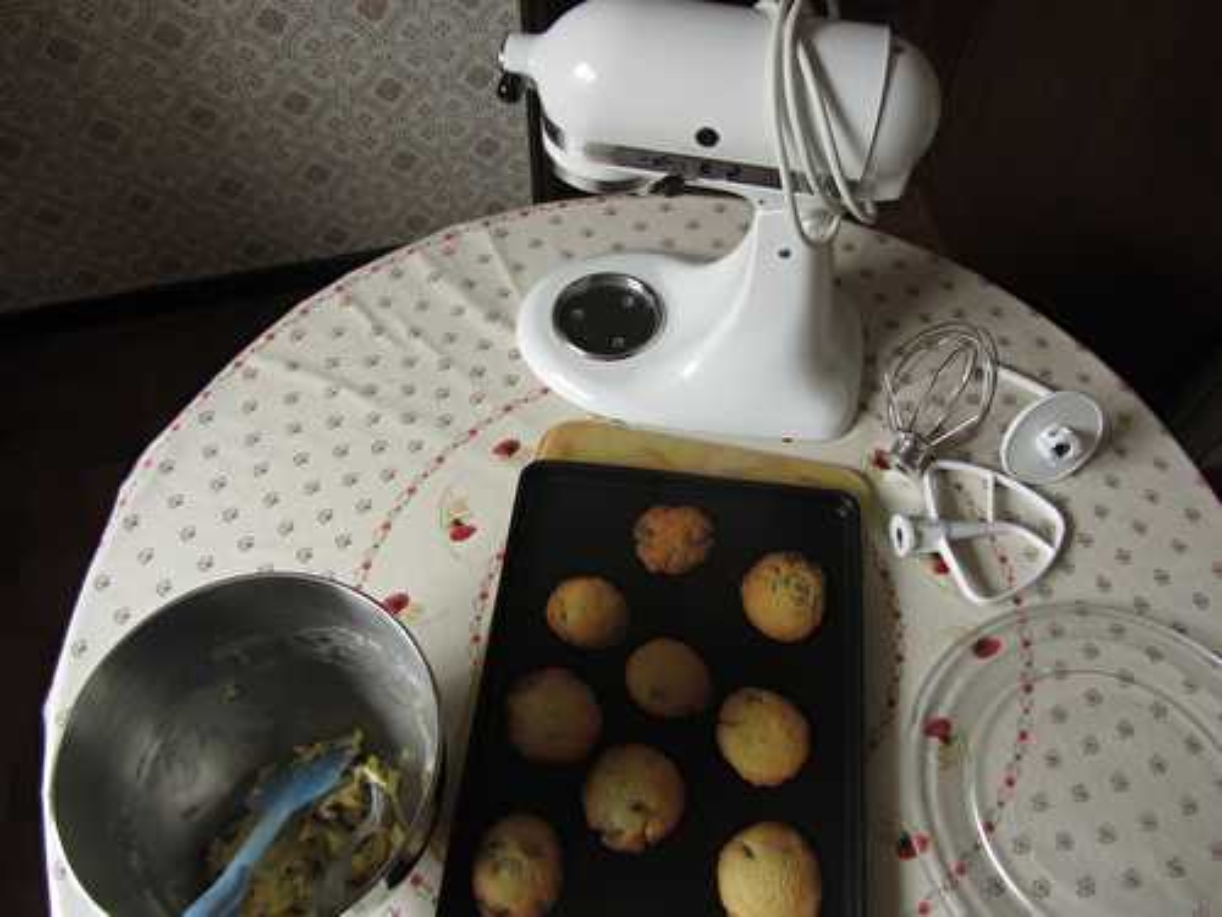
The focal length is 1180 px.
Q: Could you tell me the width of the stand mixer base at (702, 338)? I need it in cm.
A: 20.1 centimeters or so.
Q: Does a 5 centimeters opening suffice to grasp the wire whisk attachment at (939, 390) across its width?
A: No
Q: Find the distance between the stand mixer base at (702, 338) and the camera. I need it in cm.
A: Looks like 104.8 centimeters.
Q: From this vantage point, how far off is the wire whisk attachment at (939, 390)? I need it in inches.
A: 42.4 inches or so.
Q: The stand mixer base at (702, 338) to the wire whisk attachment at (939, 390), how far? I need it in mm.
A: Approximately 224 millimeters.
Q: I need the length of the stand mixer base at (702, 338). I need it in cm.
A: 30.2 centimeters or so.
